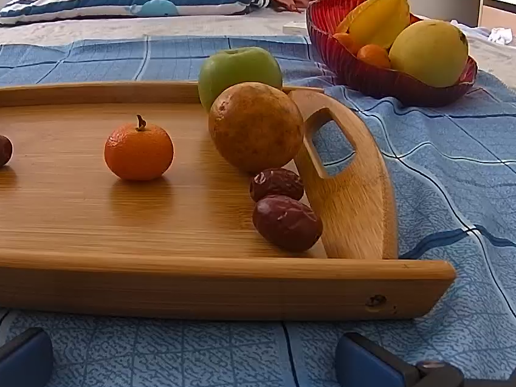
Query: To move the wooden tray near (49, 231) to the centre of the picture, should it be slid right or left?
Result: right
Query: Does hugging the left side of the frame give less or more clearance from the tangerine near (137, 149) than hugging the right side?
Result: less
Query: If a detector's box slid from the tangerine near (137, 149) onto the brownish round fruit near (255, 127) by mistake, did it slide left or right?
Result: right
